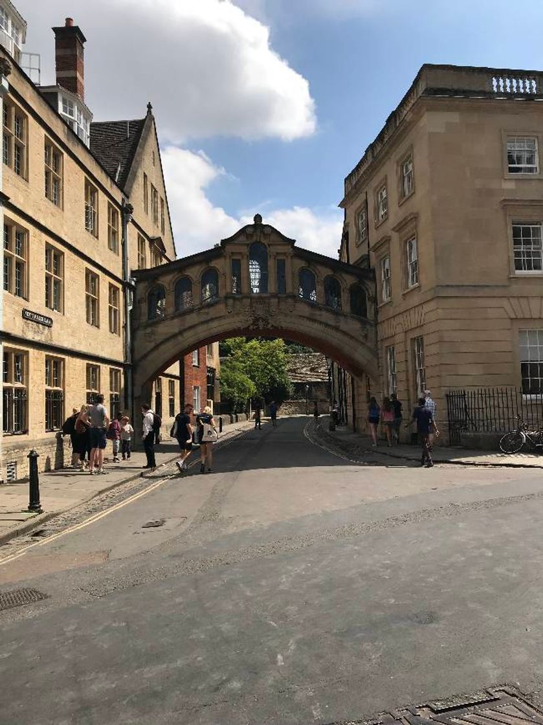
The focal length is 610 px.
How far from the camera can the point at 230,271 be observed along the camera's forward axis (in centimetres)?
2688

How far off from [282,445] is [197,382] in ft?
43.4

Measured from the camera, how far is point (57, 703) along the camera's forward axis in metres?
3.58

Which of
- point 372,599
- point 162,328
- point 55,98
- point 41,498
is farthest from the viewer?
point 162,328

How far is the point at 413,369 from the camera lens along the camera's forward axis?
23.3 meters

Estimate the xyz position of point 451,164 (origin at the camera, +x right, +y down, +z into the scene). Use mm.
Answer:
(6282, -6926, 21312)

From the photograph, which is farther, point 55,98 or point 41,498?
point 55,98

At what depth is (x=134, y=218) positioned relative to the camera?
1051 inches

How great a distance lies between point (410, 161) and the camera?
2339 centimetres

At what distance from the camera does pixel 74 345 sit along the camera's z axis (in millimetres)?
19047

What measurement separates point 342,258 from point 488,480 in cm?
2829

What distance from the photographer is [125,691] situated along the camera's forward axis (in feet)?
12.1

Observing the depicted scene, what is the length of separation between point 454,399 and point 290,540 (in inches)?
553

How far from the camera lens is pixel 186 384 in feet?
116

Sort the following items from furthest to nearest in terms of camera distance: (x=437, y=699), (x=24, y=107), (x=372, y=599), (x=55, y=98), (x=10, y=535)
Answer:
(x=55, y=98) > (x=24, y=107) > (x=10, y=535) > (x=372, y=599) > (x=437, y=699)

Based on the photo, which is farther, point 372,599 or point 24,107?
point 24,107

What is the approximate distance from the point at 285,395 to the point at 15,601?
218 ft

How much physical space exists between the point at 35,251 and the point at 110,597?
12698mm

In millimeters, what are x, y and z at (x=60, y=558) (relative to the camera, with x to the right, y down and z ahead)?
(-2532, 2357, 7324)

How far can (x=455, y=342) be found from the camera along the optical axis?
20.6 meters

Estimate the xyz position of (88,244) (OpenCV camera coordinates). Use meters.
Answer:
(-6.21, -4.00, 20.69)

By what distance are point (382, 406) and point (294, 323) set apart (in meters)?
5.79

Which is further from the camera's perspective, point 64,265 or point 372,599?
point 64,265
